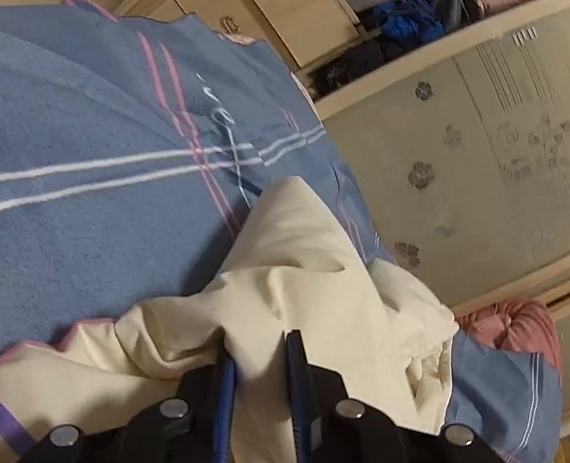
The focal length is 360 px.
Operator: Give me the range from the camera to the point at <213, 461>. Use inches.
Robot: 2.5in
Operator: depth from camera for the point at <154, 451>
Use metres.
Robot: 0.059m
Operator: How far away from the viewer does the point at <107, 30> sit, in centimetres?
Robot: 21.6cm
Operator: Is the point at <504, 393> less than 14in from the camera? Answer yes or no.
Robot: No
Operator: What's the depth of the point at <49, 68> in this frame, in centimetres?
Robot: 15.9cm
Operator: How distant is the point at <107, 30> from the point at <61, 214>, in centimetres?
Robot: 16.7cm
